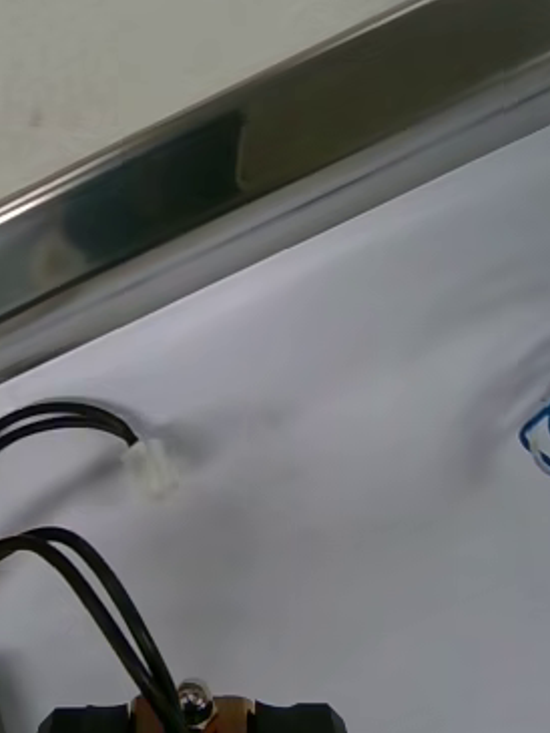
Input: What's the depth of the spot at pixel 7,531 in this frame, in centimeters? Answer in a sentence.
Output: The distance between the lens and the spot at pixel 7,531 is 12.4 cm.
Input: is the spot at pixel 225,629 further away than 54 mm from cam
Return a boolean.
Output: True
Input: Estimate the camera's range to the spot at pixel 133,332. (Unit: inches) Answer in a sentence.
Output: The spot at pixel 133,332 lies at roughly 4.7 in from the camera.
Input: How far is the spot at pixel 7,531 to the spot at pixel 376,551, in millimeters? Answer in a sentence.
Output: The distance from the spot at pixel 7,531 to the spot at pixel 376,551 is 61 mm.
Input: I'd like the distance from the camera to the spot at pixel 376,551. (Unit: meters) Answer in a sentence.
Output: Relative to the camera, the spot at pixel 376,551 sits at a depth of 0.135 m.
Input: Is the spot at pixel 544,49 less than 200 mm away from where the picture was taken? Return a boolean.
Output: True
